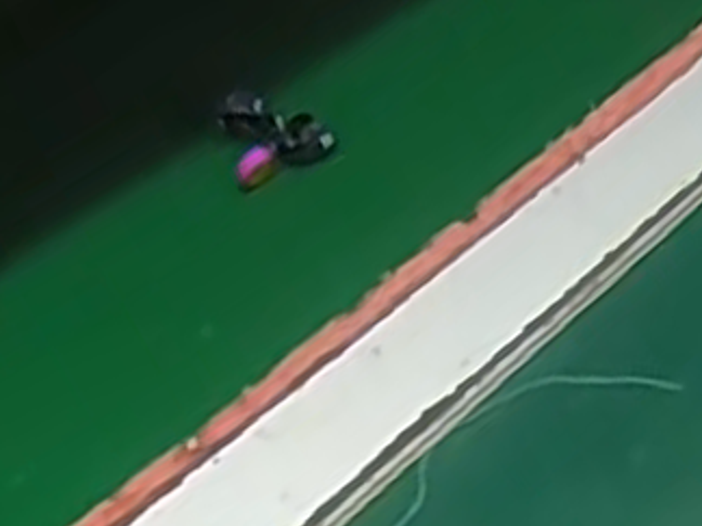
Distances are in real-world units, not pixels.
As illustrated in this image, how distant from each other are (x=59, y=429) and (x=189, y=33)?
0.94 metres

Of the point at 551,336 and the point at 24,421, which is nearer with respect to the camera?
the point at 551,336

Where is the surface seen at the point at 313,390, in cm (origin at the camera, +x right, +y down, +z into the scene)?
(-1.0, 3.4, 40.7)

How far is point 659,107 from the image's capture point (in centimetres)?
48.6

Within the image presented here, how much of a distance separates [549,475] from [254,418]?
7.9cm

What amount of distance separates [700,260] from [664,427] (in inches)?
2.54

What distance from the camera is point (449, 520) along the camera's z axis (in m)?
0.38

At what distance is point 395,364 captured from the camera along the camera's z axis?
41.4cm

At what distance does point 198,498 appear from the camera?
0.39m

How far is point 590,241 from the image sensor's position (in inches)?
17.57

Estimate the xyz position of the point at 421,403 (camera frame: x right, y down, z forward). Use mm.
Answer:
(19, 38, 405)

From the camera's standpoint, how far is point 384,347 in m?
0.42

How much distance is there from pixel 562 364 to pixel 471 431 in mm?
35

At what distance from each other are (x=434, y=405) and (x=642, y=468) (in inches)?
2.31

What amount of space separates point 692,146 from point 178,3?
1012mm

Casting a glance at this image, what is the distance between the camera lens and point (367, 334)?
1.379ft

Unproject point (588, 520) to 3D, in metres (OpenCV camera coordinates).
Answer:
(0.060, 0.066, 0.377)

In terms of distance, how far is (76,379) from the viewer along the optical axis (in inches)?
21.57

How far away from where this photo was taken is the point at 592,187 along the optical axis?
18.17 inches
